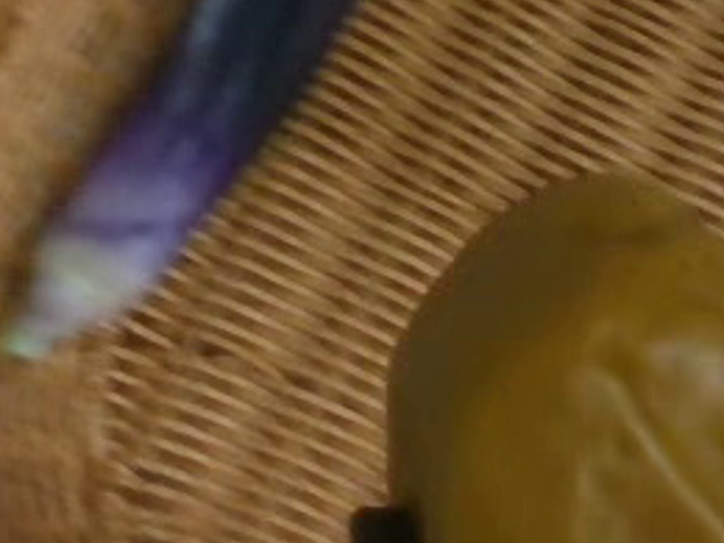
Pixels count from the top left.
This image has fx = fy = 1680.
What distance separates the spot at pixel [510, 45] from the camera?
A) 43.4 cm
B) 93.1 cm
A
What's the z-distance of the spot at pixel [485, 18] from the camera?
A) 92.2 cm
B) 43.6 cm
B
The spot at pixel [213, 296] is less than 20 cm from camera, true?
A) No
B) Yes
A
Between the spot at pixel [12, 329] and the spot at pixel [510, 45], how far is it?
A) 3.7 cm
B) 14.6 cm
C) 7.3 cm
B
The spot at pixel [290, 254] — depth?
A) 28.5 cm
B) 61.7 cm
C) 42.0 cm
C
How far into the scene is the spot at pixel [374, 29], counting from the camera?
A) 122.4 cm
B) 43.6 cm
C) 73.0 cm
D) 26.0 cm
B
Is distance camera to the spot at pixel [160, 352] smaller than 20 cm?
A) No
B) Yes
A
